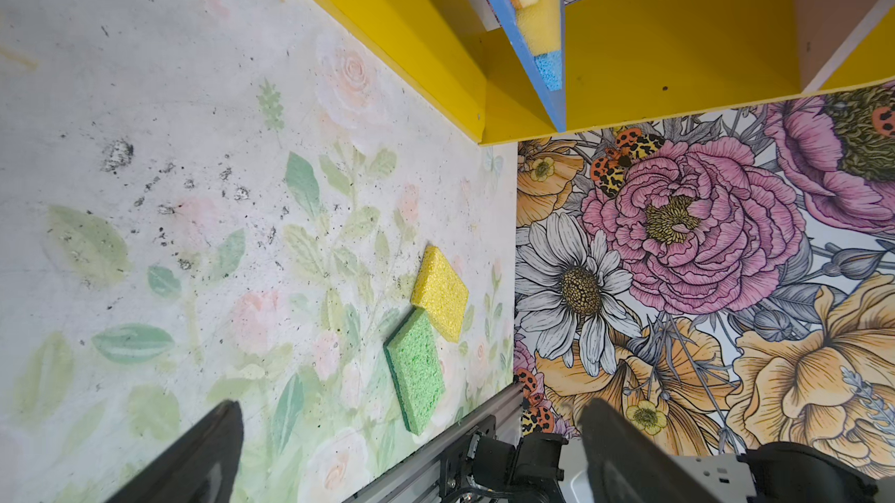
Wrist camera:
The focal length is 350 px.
Q1. In top-left-origin pixel coordinates, is the y of the green sponge near <411, 347> minus the y of the blue sponge near <548, 61> positive or negative?
A1. positive

Q2. Cropping in from just one edge, from which edge, bottom or top, would the blue sponge near <548, 61> survive longer than the yellow sponge near <438, 292>?
A2. bottom

Q3. A vertical partition drawn in the image halfway between the green sponge near <411, 347> and the blue sponge near <548, 61> splits the picture in two. Which part holds the blue sponge near <548, 61>: right or left?
A3. right

Q4. If the blue sponge near <548, 61> were pulled directly toward the green sponge near <411, 347>, would it move to the left or right in the image?
A4. left

